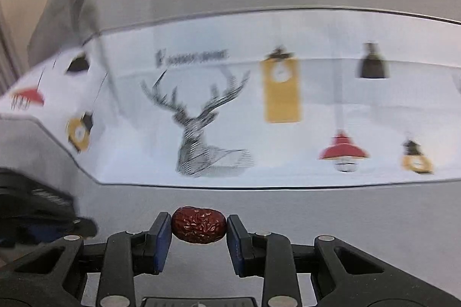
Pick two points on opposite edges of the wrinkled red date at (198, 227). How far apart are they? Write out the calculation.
Actual span ≈ 1.8 cm
Edge pixels: (197, 244), (200, 207)
Span in the image = √((200 - 197)² + (244 - 207)²) = 37 px
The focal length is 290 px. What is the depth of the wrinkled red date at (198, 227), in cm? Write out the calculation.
Depth = focal length × actual span / span in the image = 290 × 1.8 / 37 = 14.1 cm
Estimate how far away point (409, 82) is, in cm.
39.4
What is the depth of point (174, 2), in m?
0.463
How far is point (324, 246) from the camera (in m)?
0.084
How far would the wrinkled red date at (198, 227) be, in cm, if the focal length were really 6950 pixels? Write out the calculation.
Depth = focal length × actual span / span in the image = 6950 × 1.8 / 37 = 338.1 cm
